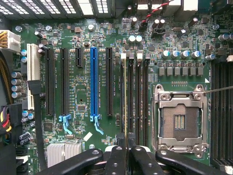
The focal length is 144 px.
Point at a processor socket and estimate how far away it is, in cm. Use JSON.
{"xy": [180, 122], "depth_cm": 19.6}
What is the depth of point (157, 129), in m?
0.20
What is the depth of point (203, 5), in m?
0.19
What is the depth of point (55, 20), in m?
0.20
